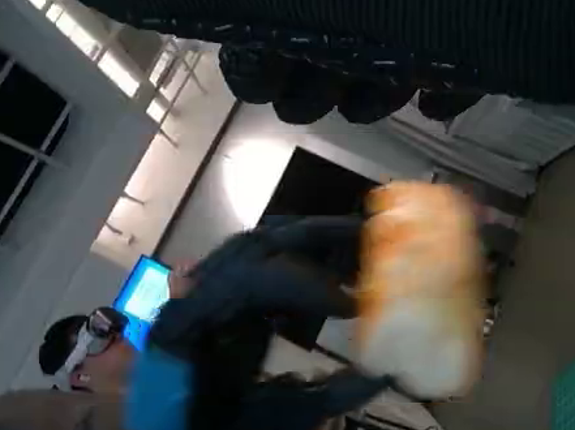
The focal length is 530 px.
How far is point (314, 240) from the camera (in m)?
0.219
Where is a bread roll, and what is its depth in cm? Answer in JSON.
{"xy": [420, 280], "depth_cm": 17.4}
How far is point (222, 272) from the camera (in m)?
0.200
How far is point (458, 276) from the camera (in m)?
0.174
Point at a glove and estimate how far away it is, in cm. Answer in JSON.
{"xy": [200, 404], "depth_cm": 19.4}
